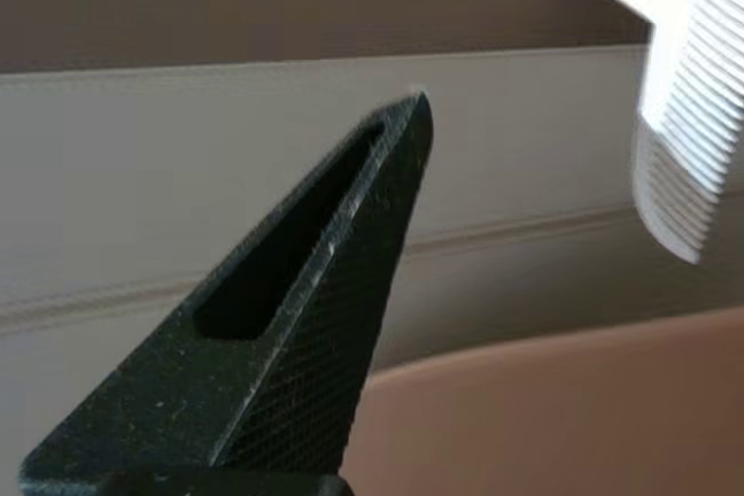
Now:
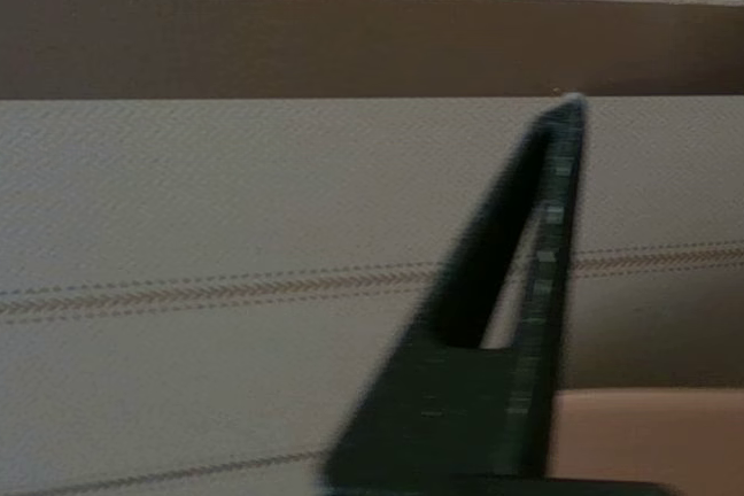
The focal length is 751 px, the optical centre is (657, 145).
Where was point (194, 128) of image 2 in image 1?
[48, 185]
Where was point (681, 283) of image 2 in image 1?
[540, 285]
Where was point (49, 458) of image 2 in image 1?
out of view
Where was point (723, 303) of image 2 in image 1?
[581, 300]
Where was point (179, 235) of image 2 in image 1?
[35, 295]
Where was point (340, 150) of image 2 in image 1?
[201, 194]
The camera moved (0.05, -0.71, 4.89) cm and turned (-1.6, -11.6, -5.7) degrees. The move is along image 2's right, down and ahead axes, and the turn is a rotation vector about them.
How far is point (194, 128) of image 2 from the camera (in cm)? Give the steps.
Match in image 1: (48, 185)
Lens distortion: too large to triangulate
Estimated depth: about 28.9 cm
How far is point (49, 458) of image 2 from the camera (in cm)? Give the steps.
Match in image 1: out of view, so can't triangulate
Estimated depth: about 34.6 cm
